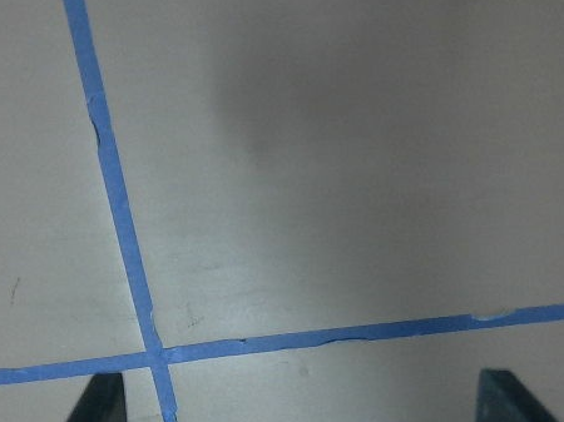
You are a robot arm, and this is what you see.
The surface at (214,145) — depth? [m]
approx. 0.291 m
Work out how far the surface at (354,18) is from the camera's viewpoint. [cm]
approx. 27.5 cm
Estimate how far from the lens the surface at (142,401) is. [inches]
approx. 13.0 in
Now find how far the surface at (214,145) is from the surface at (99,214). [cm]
approx. 7.1 cm
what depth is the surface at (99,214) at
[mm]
approx. 300 mm
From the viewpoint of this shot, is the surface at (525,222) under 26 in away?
yes
